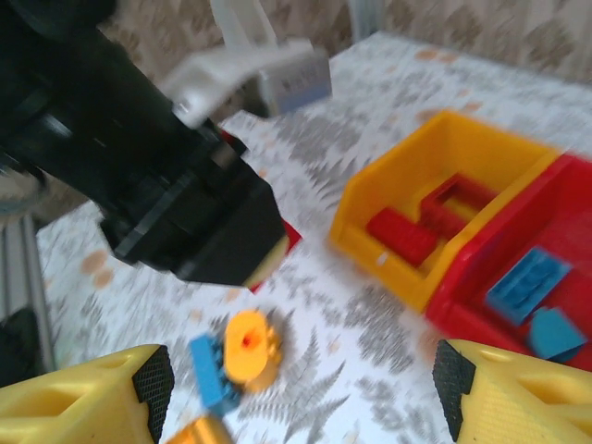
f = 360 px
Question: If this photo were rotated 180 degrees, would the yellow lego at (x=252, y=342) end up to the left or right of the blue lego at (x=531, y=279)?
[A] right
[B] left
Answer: A

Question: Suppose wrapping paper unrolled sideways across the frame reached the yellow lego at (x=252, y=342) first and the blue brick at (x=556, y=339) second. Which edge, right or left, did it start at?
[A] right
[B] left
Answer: B

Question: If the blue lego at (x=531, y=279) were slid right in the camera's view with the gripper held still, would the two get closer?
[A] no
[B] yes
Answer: A

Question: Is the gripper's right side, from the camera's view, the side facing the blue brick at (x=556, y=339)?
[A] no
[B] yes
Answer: B

